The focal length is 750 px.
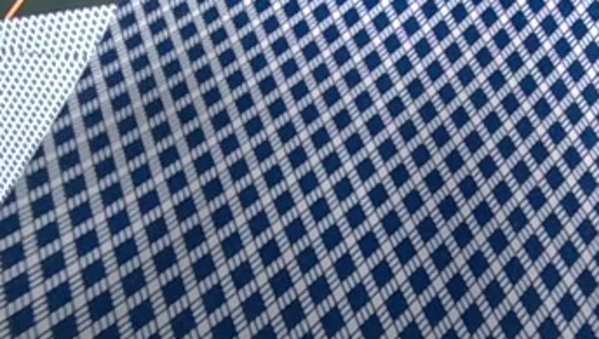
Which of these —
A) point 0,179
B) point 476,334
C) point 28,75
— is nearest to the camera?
point 476,334

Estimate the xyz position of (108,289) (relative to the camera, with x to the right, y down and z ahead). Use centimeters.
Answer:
(-1.9, 1.2, 8.2)

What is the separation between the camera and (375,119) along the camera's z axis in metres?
0.088

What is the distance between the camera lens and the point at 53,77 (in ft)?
1.130

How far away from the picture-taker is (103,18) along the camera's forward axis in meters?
0.328

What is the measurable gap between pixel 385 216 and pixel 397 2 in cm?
2.8

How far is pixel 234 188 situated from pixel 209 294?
12 mm

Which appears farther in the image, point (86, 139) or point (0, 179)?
point (0, 179)

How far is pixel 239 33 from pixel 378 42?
17 mm

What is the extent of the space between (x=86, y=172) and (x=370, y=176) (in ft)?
0.101

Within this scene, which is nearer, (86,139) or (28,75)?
(86,139)

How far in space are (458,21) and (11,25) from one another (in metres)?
0.287

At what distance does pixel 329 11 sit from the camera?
9.3 centimetres

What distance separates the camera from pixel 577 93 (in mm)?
89

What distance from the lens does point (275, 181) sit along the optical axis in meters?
0.086

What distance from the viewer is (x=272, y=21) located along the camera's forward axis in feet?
0.307

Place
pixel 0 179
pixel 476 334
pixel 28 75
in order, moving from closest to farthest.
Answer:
pixel 476 334
pixel 28 75
pixel 0 179

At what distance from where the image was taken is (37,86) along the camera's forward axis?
0.348m

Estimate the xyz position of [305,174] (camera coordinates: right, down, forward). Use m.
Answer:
(0.001, 0.000, 0.086)

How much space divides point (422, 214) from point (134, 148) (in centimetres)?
3.3

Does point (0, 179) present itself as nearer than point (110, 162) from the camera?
No

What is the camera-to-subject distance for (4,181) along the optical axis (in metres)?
0.375

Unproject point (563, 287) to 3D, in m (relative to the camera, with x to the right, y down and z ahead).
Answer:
(0.029, 0.013, 0.081)
